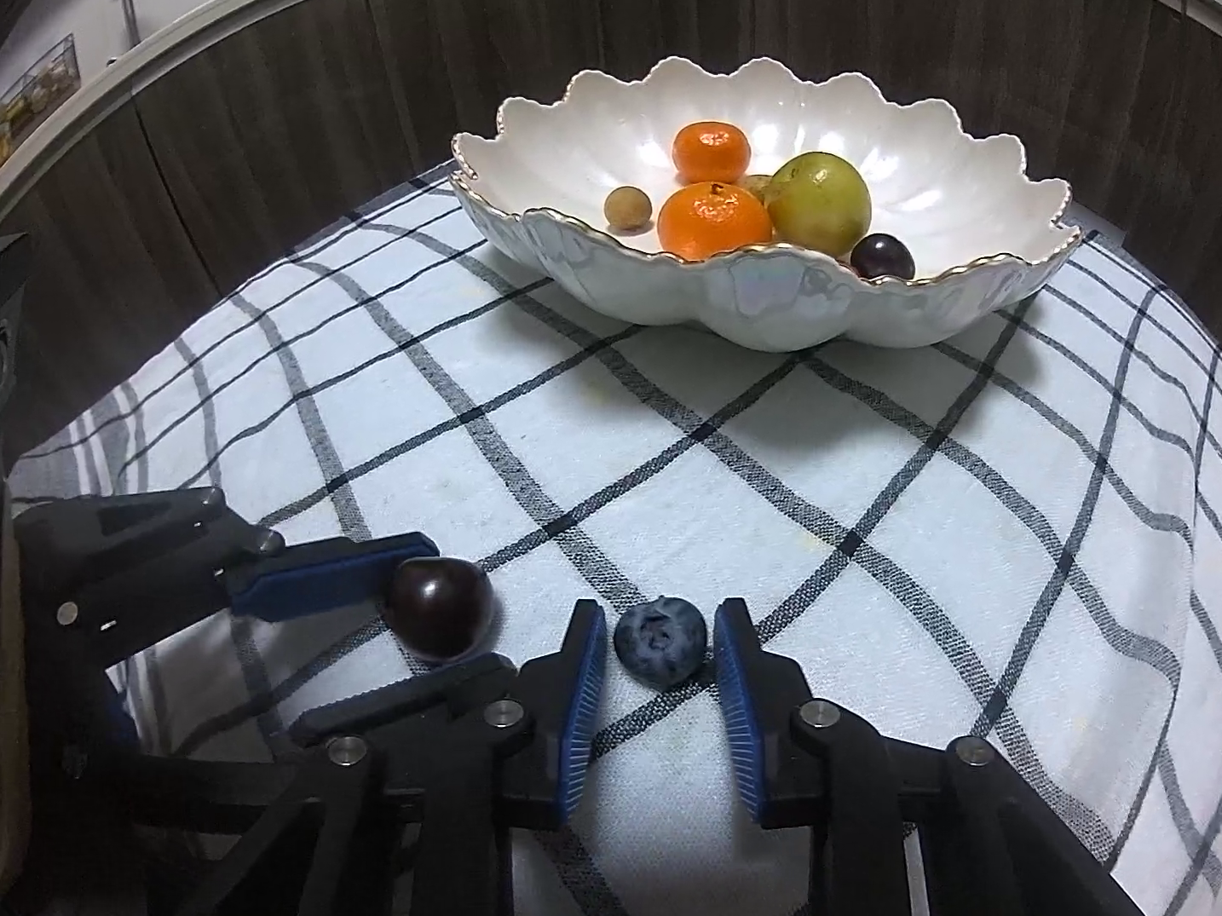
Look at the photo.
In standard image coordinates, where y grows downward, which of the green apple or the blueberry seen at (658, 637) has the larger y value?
the blueberry
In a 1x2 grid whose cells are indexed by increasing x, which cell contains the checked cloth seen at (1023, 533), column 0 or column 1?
column 1
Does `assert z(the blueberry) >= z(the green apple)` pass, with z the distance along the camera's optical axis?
no
